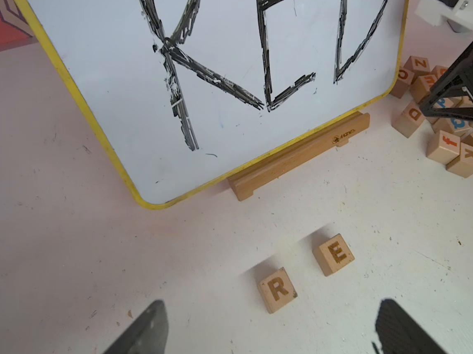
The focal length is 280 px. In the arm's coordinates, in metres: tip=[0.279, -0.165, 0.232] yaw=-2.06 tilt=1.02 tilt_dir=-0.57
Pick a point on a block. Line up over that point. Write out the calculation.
Block: pixel (277, 292)
Going straight down, the gripper lands at: (246, 332)
Offset right in the picture ≈ 0.030 m
Offset up in the picture ≈ 0.032 m
Picture right, in the arm's axes = (cos(yaw), sin(yaw)) = (cos(-2.06), sin(-2.06)) = (-0.470, -0.883)
Picture up, in the arm's axes = (-sin(yaw), cos(yaw)) = (0.883, -0.470)
Move = offset right · picture right + offset up · picture up = 0.030 · (-0.470, -0.883) + 0.032 · (0.883, -0.470) = (0.014, -0.042) m
Goal = tip + move = (0.279, -0.165) + (0.014, -0.042) = (0.293, -0.207) m
Length of the move = √(0.014² + (-0.042)²) = 0.044 m
Lined up already (within 0.02 m)? 0.044 ≥ 0.02, so no
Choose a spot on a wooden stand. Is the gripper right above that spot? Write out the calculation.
Wooden stand: pixel (258, 175)
Going straight down, the gripper lands at: (246, 332)
Offset right in the picture ≈ 0.005 m
Offset up in the picture ≈ 0.137 m
Picture right, in the arm's axes = (cos(yaw), sin(yaw)) = (cos(-2.06), sin(-2.06)) = (-0.470, -0.883)
Picture up, in the arm's axes = (-sin(yaw), cos(yaw)) = (0.883, -0.470)
Move = offset right · picture right + offset up · picture up = 0.005 · (-0.470, -0.883) + 0.137 · (0.883, -0.470) = (0.119, -0.069) m
Goal = tip + move = (0.279, -0.165) + (0.119, -0.069) = (0.398, -0.234) m
Length of the move = √(0.119² + (-0.069)²) = 0.138 m
Lined up (within 0.02 m)? 0.138 ≥ 0.02, so no
